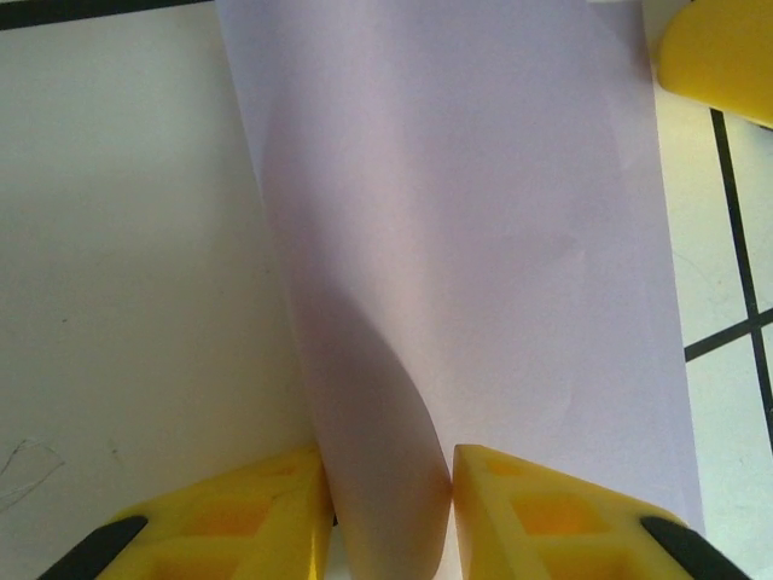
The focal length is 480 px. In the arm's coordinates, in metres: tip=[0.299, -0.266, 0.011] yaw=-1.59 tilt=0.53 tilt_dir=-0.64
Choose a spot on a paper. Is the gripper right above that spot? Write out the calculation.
Paper: at (468, 220)
Spot straight below the gripper: (390, 465)
Gap right in the picture ≈ 0.017 m
Gap up in the picture ≈ 0.049 m
Picture right, in the arm's axes = (cos(yaw), sin(yaw)) = (cos(-1.59), sin(-1.59)) = (-0.019, -1.000)
Picture up, in the arm's axes = (-sin(yaw), cos(yaw)) = (1.000, -0.019)
Move = gap right * picture right + gap up * picture up = 0.017 * (-0.019, -1.000) + 0.049 * (1.000, -0.019) = (0.049, -0.018) m
Goal = tip + move = (0.299, -0.266) + (0.049, -0.018) = (0.348, -0.284) m
Distance to move = sqrt(0.049^2 + (-0.018)^2) = 0.052 m
Lined up (within 0.02 m)? 0.052 >= 0.02, so no
